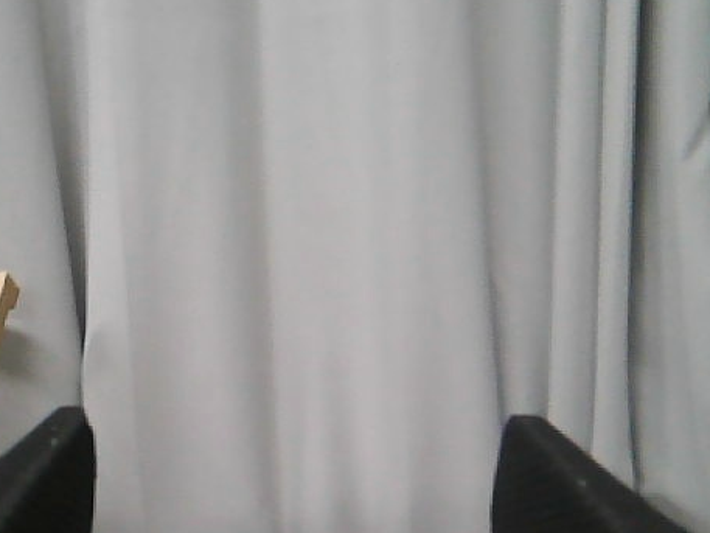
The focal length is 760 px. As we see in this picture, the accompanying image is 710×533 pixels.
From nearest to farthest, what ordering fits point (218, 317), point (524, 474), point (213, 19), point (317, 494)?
1. point (524, 474)
2. point (213, 19)
3. point (218, 317)
4. point (317, 494)

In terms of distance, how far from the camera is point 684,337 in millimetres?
608

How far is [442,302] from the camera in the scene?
617mm

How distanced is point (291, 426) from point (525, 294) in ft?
0.761

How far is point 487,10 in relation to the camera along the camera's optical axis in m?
0.584

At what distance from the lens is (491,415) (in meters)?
0.652

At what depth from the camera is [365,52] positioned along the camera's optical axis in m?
0.583

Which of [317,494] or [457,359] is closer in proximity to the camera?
[457,359]

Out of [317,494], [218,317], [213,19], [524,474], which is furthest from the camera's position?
[317,494]

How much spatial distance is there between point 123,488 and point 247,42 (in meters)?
0.396

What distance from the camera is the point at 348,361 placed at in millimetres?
660

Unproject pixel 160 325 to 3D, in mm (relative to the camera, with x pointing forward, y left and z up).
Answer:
(626, 161, -49)

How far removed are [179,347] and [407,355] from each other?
0.622ft

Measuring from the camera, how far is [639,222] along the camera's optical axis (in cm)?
60.1

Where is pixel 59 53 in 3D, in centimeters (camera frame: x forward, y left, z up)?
(59.9, 23.7, 17.1)

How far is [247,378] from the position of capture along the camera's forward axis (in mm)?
651

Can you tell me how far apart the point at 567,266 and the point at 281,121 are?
254mm

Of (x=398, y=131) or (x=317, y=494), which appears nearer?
(x=398, y=131)

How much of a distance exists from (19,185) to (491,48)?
15.25 inches

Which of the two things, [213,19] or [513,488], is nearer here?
[513,488]

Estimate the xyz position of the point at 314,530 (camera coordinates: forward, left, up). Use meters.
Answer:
(0.689, 0.036, -0.234)

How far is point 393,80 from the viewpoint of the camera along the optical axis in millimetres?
578

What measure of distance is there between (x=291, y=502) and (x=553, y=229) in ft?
1.085
